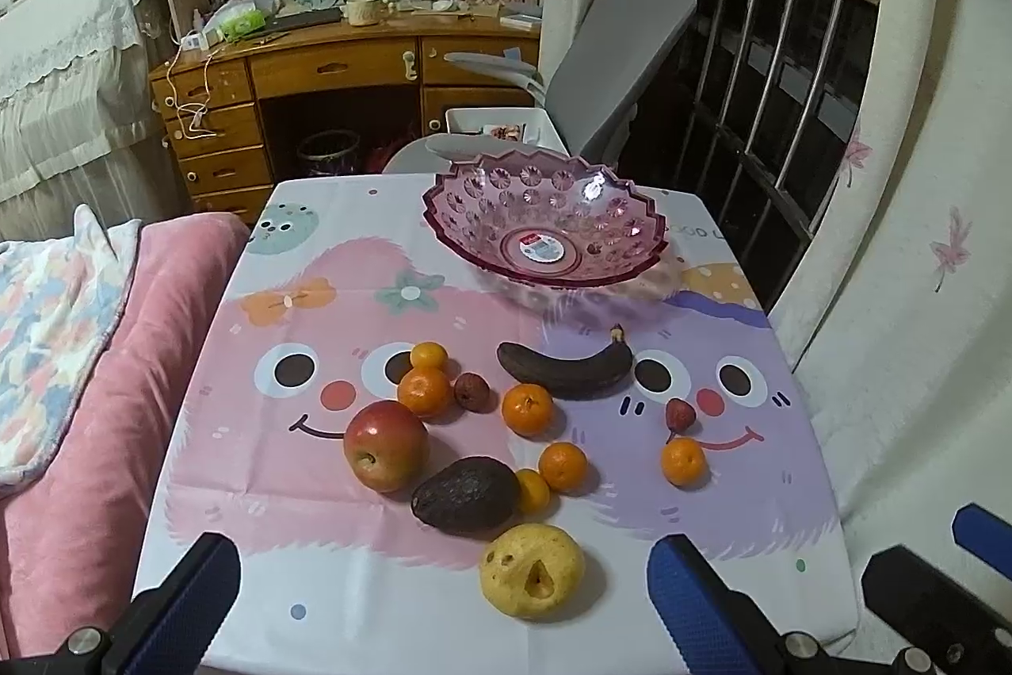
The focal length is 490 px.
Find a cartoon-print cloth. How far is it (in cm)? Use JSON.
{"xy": [354, 595], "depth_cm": 35.1}
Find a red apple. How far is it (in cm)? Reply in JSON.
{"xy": [385, 440], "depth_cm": 35.8}
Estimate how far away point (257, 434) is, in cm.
43.2
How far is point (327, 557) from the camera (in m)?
0.368
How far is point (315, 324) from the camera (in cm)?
50.5
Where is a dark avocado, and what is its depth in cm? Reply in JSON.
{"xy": [473, 494], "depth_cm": 34.0}
